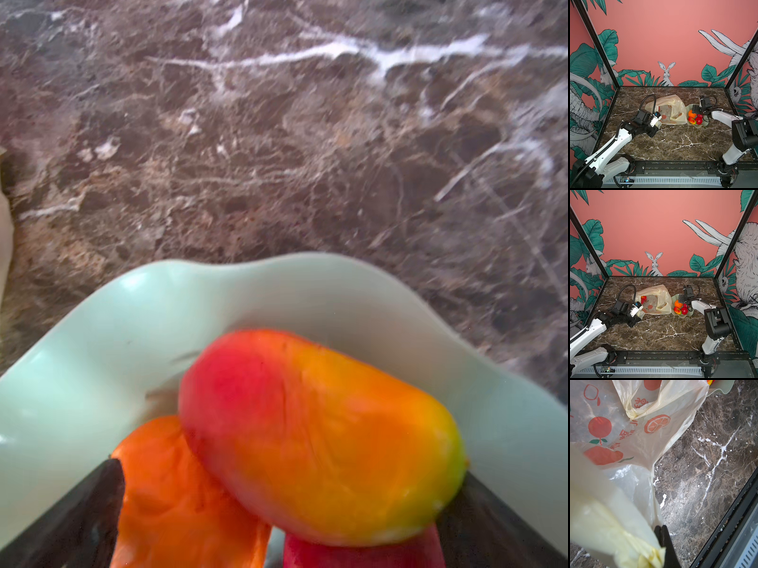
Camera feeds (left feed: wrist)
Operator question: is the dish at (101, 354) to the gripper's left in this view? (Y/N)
Y.
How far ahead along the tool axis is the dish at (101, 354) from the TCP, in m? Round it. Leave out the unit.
0.04
